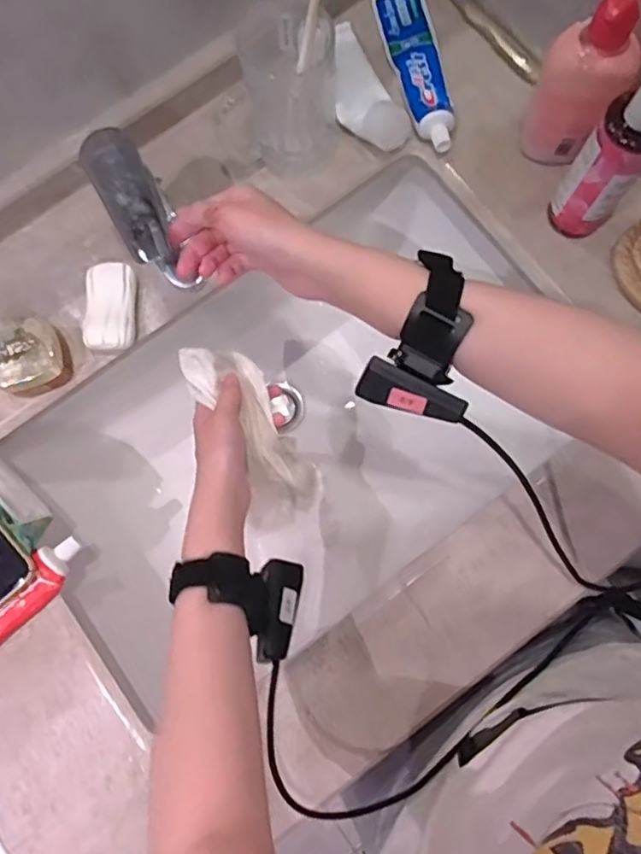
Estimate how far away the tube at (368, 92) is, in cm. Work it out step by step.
Edges: (335, 26), (407, 141)
Real span ≈ 13.1 cm
Span in pixels = sqrt((407 - 335)^2 + (141 - 26)^2) = 136 px
Focal length ≈ 610 px
Depth = focal length * real span / span in pixels = 610 * 13.1 / 136 = 58.8 cm
